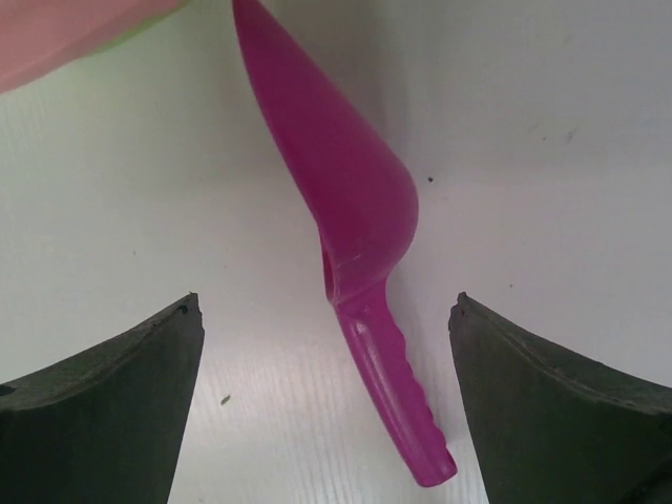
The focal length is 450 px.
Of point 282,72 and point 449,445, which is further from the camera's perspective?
point 449,445

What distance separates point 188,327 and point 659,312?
0.717 ft

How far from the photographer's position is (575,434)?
74mm

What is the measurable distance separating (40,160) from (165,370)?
0.491ft

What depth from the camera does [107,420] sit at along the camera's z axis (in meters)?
0.083

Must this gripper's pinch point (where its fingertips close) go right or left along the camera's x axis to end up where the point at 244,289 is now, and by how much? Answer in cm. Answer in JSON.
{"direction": "left", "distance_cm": 4.1}

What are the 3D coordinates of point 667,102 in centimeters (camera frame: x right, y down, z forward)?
(14.5, -6.6, 19.7)

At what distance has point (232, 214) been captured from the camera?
0.210 m

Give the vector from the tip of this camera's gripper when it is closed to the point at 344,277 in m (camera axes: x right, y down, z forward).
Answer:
(0.006, -0.008, 0.014)

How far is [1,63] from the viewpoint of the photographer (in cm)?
11.1

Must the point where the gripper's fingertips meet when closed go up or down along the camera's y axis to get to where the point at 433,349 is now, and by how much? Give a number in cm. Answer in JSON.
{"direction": "down", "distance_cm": 3.1}

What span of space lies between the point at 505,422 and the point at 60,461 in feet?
0.290

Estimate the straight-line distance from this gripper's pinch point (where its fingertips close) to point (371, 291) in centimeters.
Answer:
3.7

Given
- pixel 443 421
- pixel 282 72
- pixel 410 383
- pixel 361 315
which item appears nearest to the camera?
pixel 282 72

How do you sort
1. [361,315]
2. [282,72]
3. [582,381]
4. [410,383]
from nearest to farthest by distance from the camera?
[582,381]
[282,72]
[361,315]
[410,383]

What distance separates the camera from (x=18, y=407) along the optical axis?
0.204 feet

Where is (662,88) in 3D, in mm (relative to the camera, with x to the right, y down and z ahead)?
(142, -71, 196)

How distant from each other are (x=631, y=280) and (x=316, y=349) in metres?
0.155

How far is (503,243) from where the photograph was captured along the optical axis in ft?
0.694

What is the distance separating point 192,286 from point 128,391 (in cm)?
12.9

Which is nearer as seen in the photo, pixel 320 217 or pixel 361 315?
pixel 320 217

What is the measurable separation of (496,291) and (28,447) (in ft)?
0.642

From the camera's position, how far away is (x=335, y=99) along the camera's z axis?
15.6 centimetres

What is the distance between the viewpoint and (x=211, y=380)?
0.751 feet

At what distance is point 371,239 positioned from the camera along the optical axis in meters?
0.159

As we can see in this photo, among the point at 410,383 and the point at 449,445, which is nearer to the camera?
the point at 410,383

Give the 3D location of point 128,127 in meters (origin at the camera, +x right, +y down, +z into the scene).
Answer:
(-0.093, -0.056, 0.201)
